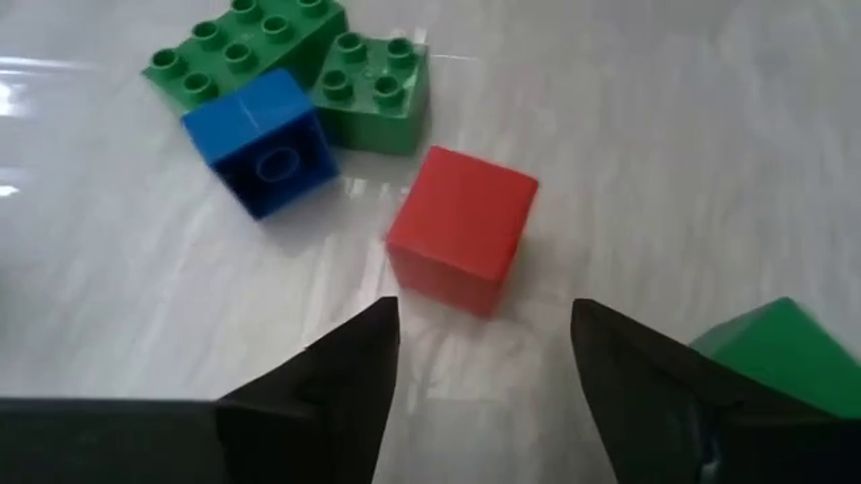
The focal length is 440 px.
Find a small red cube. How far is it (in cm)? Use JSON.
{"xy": [455, 230], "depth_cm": 10.0}
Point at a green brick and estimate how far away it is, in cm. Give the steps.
Pixel: (273, 34)
Edge pixels: (147, 67), (345, 30)
Apparent size = √((345 - 147)² + (67 - 30)²) = 201 px
Real size ≈ 6.4 cm
Distance from the camera = focal length × real size / apparent size = 440 × 6.4 / 201 = 14.0 cm
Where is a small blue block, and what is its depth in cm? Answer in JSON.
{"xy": [256, 133], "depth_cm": 11.2}
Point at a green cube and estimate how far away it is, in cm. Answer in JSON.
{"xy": [772, 344], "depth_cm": 9.0}
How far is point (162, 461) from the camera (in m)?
0.036
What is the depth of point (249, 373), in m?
0.118
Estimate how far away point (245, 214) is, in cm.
13.9
